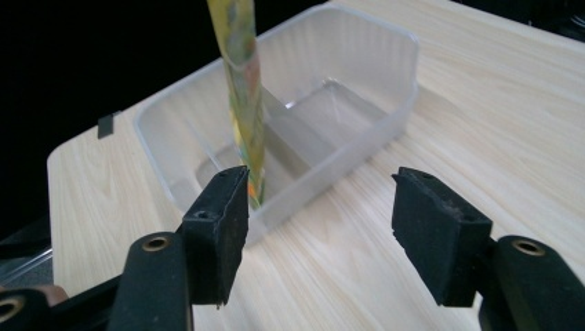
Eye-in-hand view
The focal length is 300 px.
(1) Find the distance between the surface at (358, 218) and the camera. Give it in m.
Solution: 0.265 m or so.
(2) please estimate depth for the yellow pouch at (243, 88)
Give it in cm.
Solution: Roughly 18.8 cm from the viewpoint.
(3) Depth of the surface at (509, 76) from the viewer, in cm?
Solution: I'd estimate 32.7 cm.
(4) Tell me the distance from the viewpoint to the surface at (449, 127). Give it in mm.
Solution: Maybe 303 mm.
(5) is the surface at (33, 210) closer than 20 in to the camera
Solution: No.
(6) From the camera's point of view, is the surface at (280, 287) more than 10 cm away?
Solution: Yes.
